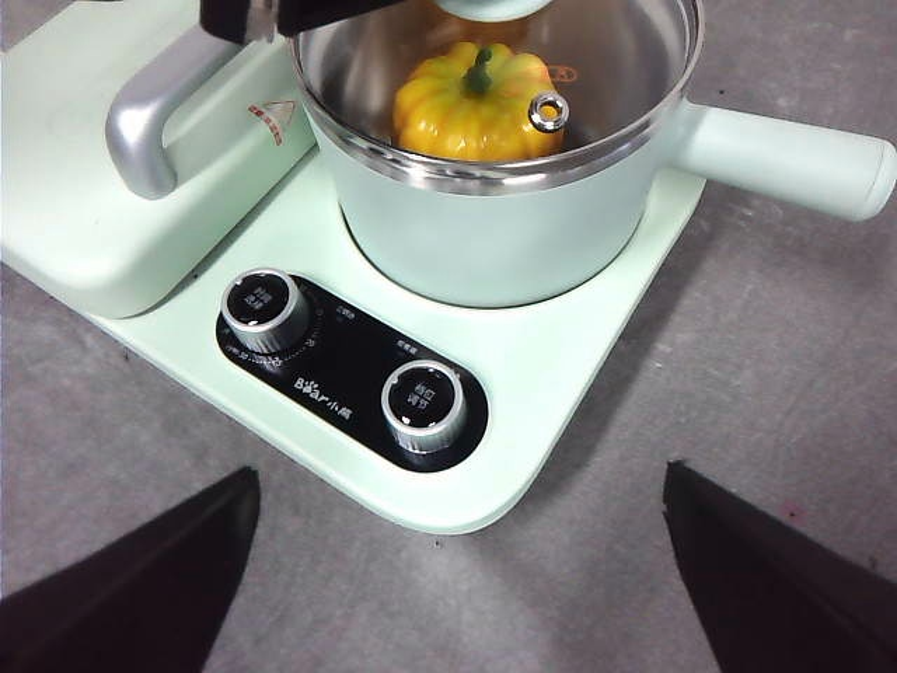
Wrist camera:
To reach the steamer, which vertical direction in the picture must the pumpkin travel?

down

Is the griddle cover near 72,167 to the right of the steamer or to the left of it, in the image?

left

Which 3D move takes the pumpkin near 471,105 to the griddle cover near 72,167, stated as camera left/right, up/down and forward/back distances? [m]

left: 0.186 metres, down: 0.021 metres, forward: 0.023 metres

